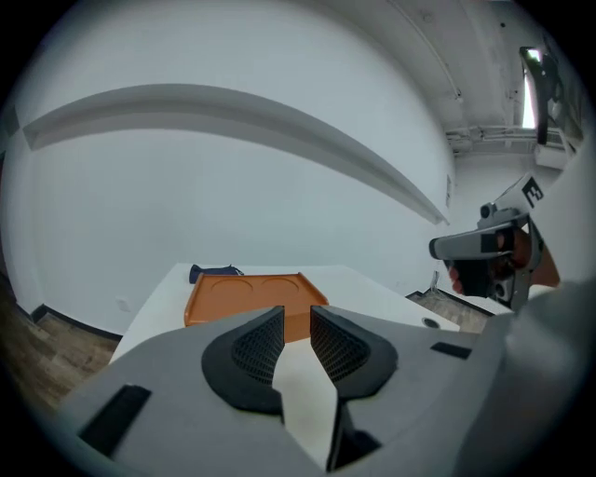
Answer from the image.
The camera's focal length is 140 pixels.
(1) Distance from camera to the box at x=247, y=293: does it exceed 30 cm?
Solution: No
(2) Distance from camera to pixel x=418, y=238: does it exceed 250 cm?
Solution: No
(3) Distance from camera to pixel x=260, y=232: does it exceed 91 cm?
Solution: No
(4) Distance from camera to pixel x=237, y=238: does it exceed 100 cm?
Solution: No
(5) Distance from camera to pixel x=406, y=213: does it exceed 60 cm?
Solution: Yes
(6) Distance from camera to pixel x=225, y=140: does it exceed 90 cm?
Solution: No
